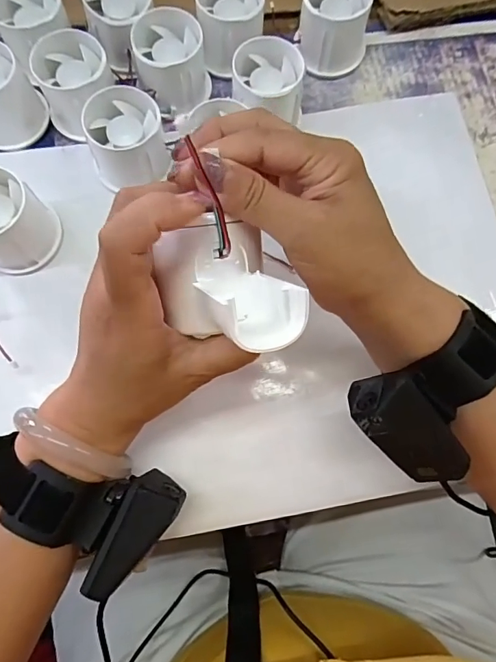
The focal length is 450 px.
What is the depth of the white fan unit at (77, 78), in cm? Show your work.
Endpoints: (41, 38), (84, 142)
Physical size: about 8.2 cm
Apparent size = sqrt((84 - 41)^2 + (142 - 38)^2) = 113 px
Depth = focal length * physical size / apparent size = 450 * 8.2 / 113 = 32.7 cm
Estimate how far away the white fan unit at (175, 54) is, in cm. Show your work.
Endpoints: (174, 7), (174, 115)
Physical size: about 8.1 cm
Apparent size = 115 - 7 = 108 px
Depth = focal length * physical size / apparent size = 450 * 8.1 / 108 = 33.8 cm
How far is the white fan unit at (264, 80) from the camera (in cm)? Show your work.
Endpoints: (280, 37), (280, 118)
Physical size: about 6.0 cm
Apparent size = 118 - 37 = 81 px
Depth = focal length * physical size / apparent size = 450 * 6.0 / 81 = 33.3 cm
